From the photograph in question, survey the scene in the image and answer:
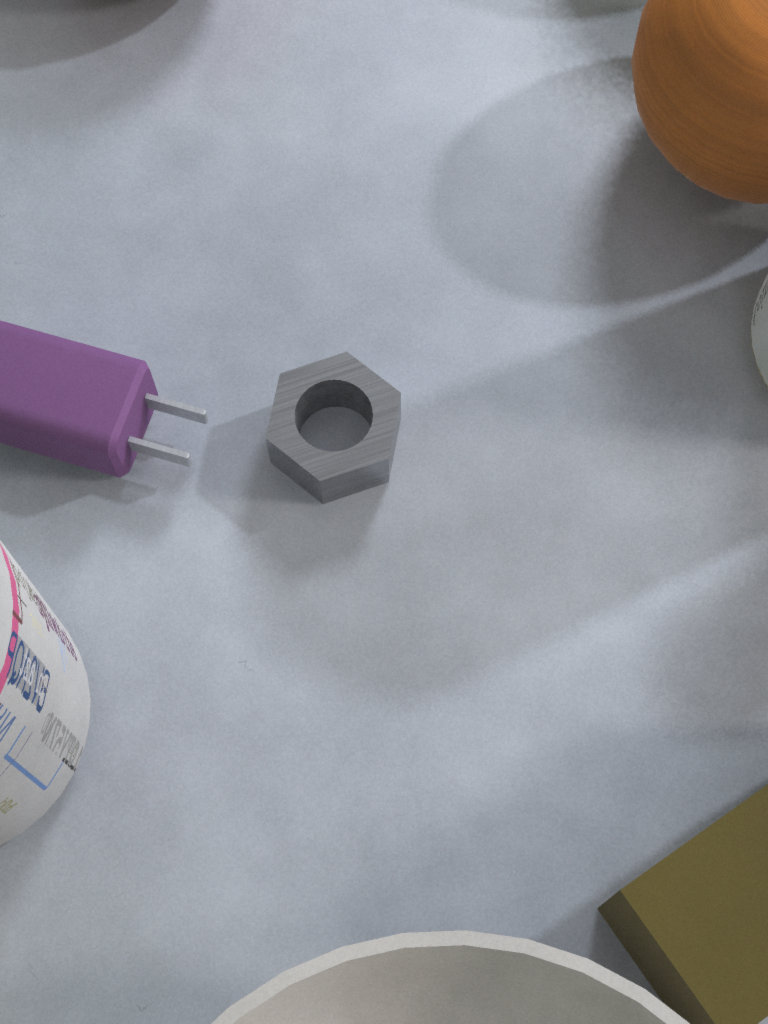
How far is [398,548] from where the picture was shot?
395 millimetres

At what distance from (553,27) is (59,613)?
22.6 centimetres

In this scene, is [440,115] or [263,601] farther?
[440,115]

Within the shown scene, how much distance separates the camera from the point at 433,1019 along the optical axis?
0.335 metres

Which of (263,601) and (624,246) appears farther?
(624,246)

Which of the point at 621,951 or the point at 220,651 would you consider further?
the point at 220,651

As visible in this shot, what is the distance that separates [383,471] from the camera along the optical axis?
0.393m

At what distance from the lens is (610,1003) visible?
0.318 metres

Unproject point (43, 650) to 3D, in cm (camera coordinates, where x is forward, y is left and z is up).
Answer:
(32.5, 7.3, -3.0)

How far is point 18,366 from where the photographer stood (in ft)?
1.274

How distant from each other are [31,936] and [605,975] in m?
0.139

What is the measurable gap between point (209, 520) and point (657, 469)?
0.392ft

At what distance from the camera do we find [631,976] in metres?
0.358

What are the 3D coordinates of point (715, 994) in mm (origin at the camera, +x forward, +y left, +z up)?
(319, -70, -102)

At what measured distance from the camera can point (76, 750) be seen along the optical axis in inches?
14.37

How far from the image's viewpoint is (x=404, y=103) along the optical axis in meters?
0.443

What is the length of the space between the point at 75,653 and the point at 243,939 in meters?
0.080

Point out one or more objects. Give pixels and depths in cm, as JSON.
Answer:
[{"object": "plug", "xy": [80, 402], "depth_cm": 38.5}]
